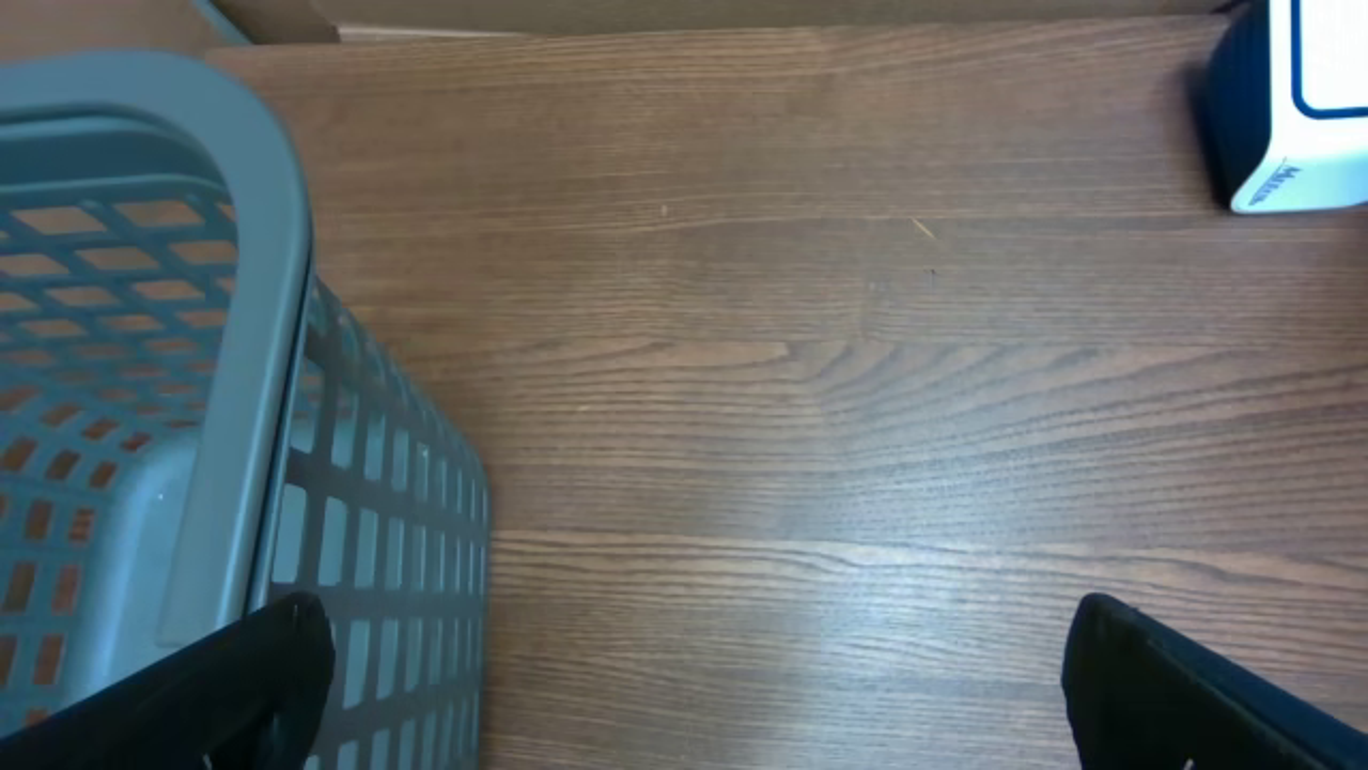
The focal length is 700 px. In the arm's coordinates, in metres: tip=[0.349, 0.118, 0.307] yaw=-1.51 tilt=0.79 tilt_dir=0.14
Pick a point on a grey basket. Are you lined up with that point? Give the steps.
Grey basket: pixel (240, 469)
Spot straight below the gripper: (730, 629)
Gap right in the image ≈ -0.099 m
Gap up in the image ≈ 0.031 m
Image right, in the arm's axes = (cos(yaw), sin(yaw)) = (cos(-1.51), sin(-1.51)) = (0.061, -0.998)
Image up, in the arm's axes = (-sin(yaw), cos(yaw)) = (0.998, 0.061)
Move = gap right · image right + gap up · image up = -0.099 · (0.061, -0.998) + 0.031 · (0.998, 0.061) = (0.025, 0.101) m
Target = tip + move = (0.349, 0.118) + (0.025, 0.101) = (0.374, 0.219) m
Length of the move = √(0.025² + 0.101²) = 0.104 m
Lined up (within 0.02 m)? 0.104 ≥ 0.02, so no
